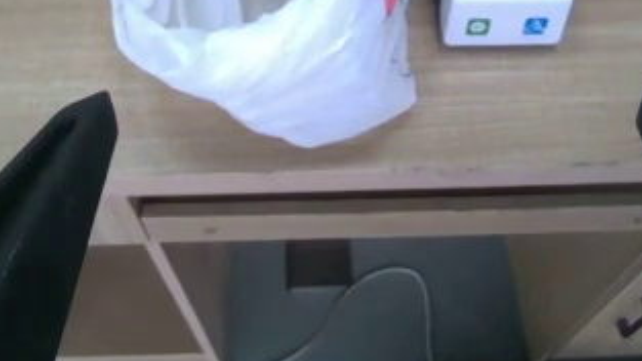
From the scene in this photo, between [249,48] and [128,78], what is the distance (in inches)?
5.77

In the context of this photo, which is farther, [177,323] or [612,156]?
[177,323]

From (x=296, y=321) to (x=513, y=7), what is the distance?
77.0 cm

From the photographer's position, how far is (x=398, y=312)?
1168mm

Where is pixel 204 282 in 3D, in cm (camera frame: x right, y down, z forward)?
(-15.5, 13.5, 91.1)

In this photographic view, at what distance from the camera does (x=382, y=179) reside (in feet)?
1.603

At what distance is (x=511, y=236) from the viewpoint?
3.921 ft

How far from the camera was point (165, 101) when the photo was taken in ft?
1.679

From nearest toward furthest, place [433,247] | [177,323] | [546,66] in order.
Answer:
[546,66] → [177,323] → [433,247]

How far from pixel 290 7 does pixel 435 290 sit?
0.845 m

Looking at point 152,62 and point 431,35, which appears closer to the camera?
point 152,62

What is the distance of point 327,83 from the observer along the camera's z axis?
44.0 centimetres

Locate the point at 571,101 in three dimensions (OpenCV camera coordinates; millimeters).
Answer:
(191, -60, 517)

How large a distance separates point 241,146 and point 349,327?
72.4 cm

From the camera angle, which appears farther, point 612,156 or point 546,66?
point 546,66

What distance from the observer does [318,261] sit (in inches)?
47.75

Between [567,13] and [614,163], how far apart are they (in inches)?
4.69

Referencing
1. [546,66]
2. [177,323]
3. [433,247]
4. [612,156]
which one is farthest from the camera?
[433,247]

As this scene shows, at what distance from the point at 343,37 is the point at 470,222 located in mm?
231

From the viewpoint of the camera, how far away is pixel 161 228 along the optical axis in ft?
1.934

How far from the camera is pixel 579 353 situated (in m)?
1.038

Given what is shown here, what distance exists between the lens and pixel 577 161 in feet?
1.606

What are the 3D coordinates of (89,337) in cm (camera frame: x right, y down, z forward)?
(-35.0, 23.6, 103.3)
